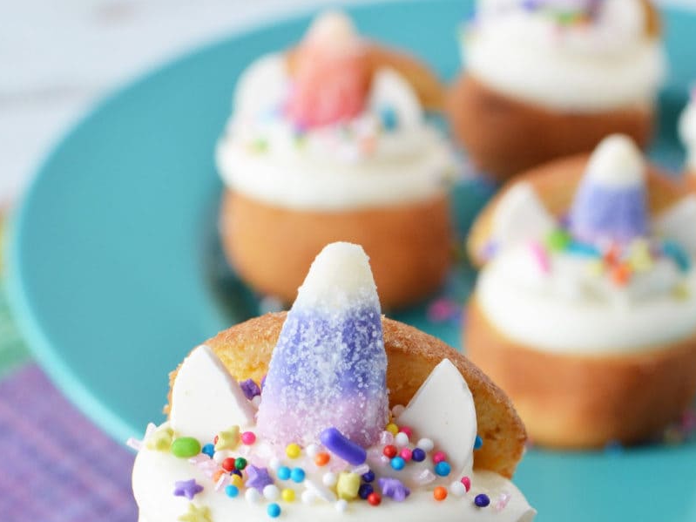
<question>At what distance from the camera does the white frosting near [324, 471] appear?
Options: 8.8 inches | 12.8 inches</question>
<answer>8.8 inches</answer>
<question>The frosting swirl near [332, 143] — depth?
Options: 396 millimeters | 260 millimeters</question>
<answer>396 millimeters</answer>
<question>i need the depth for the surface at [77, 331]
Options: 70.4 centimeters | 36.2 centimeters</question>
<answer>36.2 centimeters</answer>
